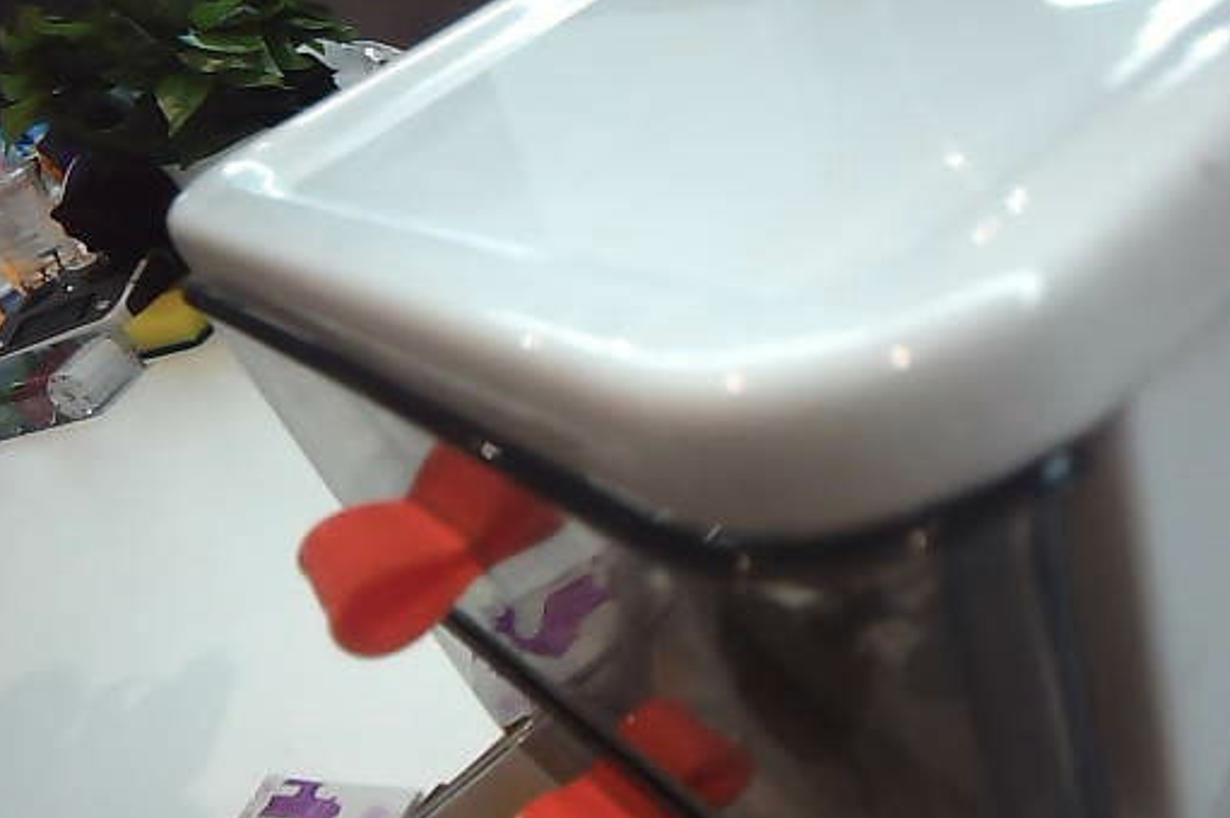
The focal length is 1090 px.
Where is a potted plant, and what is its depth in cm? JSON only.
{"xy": [193, 61], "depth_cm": 76.7}
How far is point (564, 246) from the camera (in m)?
0.076
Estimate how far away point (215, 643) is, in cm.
54.1
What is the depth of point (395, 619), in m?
0.105
